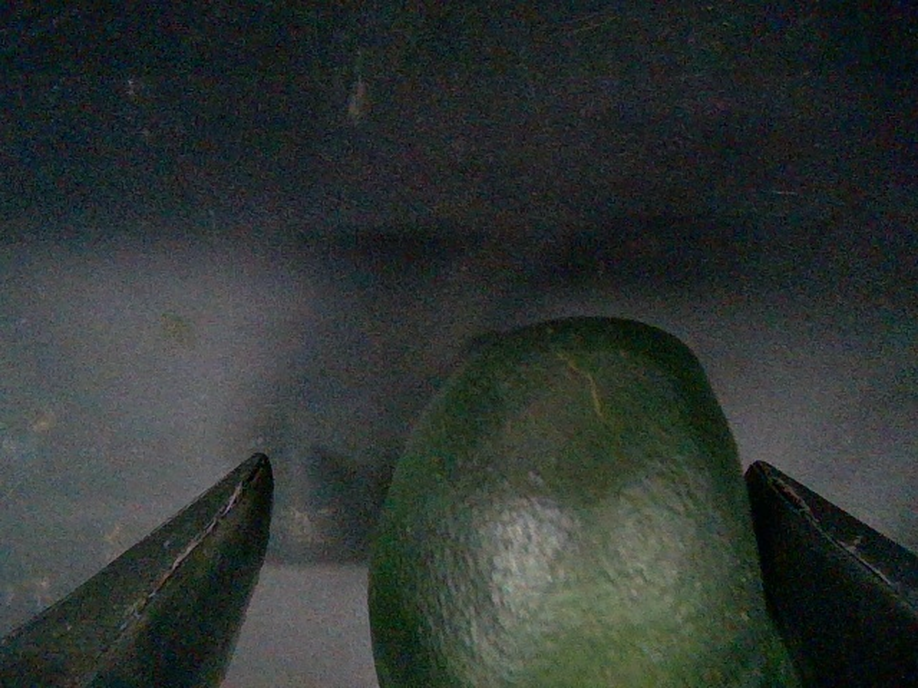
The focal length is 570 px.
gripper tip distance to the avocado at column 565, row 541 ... 3.7 centimetres
